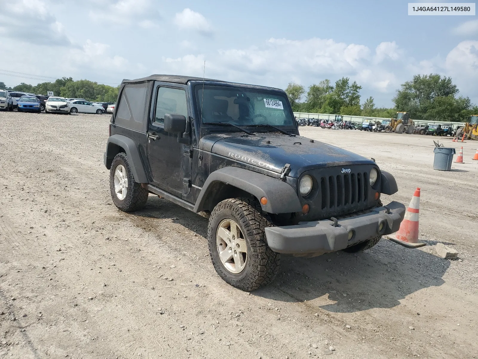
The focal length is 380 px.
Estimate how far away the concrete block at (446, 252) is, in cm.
493.4
